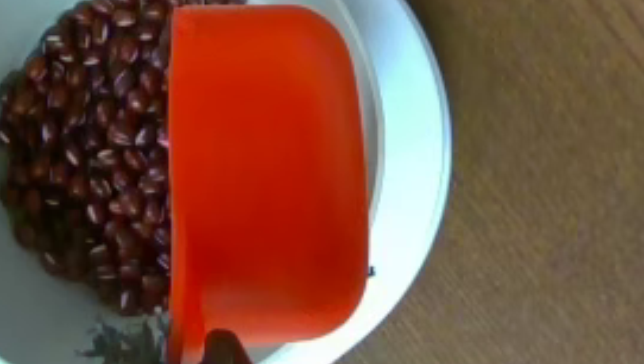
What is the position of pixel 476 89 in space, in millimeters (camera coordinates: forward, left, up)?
(257, -48, 30)

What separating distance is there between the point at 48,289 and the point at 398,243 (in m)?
0.098

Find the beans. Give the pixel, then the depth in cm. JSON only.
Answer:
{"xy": [84, 134], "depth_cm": 21.1}

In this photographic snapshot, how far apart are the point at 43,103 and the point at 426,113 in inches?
4.25

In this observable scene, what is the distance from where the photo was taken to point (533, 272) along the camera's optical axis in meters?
0.261

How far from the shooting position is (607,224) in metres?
0.260

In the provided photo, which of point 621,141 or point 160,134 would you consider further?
point 621,141

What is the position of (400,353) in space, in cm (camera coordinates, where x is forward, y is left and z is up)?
(26.4, -2.3, -5.4)

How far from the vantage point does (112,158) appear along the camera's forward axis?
0.688 ft

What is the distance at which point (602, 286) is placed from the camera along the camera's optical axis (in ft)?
0.856

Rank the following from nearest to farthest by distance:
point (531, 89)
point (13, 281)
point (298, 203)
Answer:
point (298, 203) < point (13, 281) < point (531, 89)

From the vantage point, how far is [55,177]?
21.2cm

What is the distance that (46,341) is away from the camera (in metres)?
0.190

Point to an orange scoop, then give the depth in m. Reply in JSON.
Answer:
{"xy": [264, 172], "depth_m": 0.108}

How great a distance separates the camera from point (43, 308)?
7.93 inches

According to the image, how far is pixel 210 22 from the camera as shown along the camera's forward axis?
116 mm

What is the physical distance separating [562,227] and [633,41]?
0.203 feet

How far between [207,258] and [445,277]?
0.165 m

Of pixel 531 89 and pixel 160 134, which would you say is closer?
pixel 160 134
